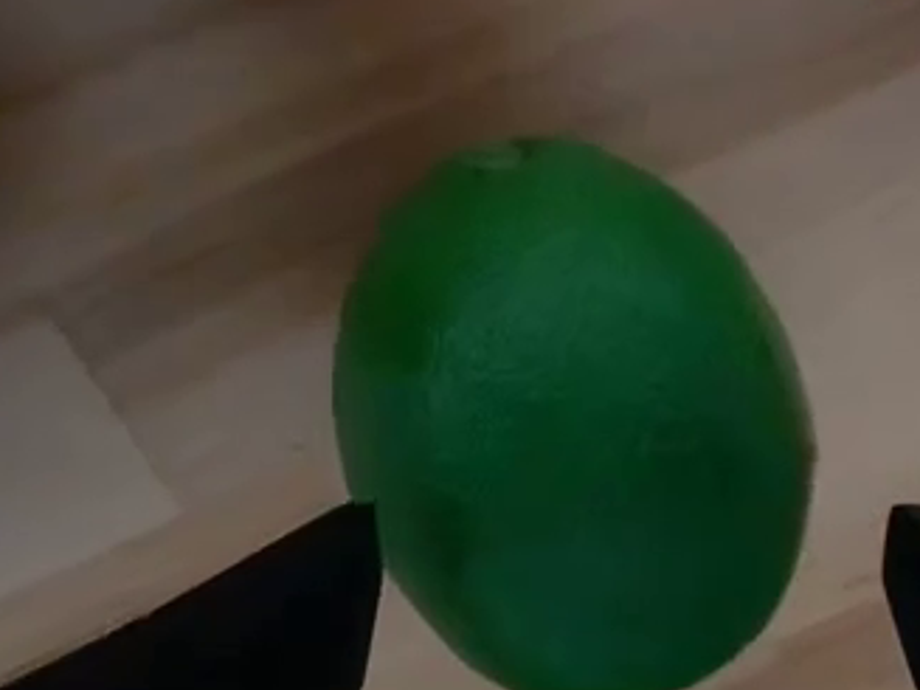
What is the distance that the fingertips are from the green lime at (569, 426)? 1.7cm away.
